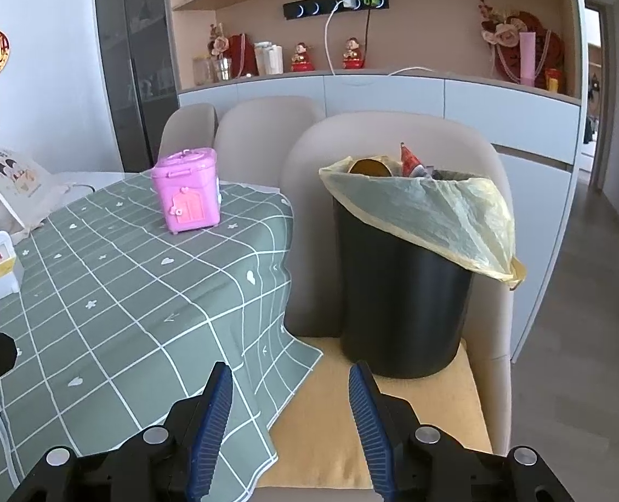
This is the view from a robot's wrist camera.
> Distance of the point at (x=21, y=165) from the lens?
632 millimeters
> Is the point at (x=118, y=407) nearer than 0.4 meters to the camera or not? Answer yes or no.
Yes
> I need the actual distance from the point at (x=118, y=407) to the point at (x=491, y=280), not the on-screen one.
514 millimeters
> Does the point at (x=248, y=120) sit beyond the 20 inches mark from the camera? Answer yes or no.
Yes
